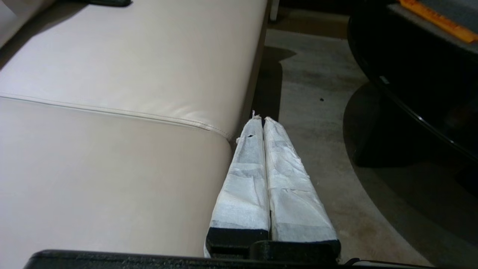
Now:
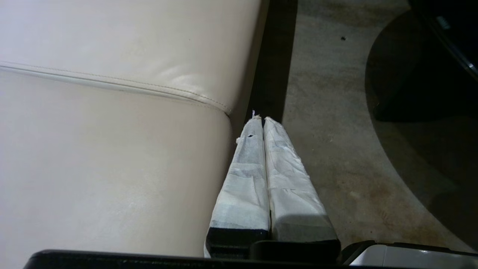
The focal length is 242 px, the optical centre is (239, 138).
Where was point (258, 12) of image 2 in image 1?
[250, 72]
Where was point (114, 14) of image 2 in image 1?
[143, 70]
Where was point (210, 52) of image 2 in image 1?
[215, 96]
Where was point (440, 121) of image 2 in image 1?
[411, 166]
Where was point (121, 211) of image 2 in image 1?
[143, 206]
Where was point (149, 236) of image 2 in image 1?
[165, 224]
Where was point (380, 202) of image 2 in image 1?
[368, 241]
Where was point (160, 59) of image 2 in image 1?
[176, 100]
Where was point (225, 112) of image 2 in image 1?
[227, 138]
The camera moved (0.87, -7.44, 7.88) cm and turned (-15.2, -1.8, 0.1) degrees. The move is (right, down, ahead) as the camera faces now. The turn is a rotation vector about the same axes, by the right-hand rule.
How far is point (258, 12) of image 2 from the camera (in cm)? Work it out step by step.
In image 1: (250, 72)
Lens distortion: small
Without the rotation = (250, 72) rotated by (15.2, 1.8, -0.1) degrees = (259, -5)
Shift in y = -5 - 12 = -17 px
Pixels from centre = -5 - 138 = -143 px
Depth = (focal length * move down - pixels from centre * move ahead) / shift = (242 * (-7.44) - (-143) * 7.88) / (-17) = (-1800.48 - (-1126.84)) / (-17) = -673.64 / (-17) = 39.6 cm
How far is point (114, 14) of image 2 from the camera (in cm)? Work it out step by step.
In image 1: (143, 70)
Lens distortion: small
Without the rotation = (143, 70) rotated by (15.2, 1.8, -0.1) degrees = (141, -5)
Shift in x = 141 - 114 = 27 px
Pixels from centre = 141 - 239 = -98 px
Depth = (focal length * move right - pixels from centre * move ahead) / shift = (242 * 0.87 - (-98) * 7.88) / 27 = (210.54 - (-772.24)) / 27 = 982.78 / 27 = 36.4 cm
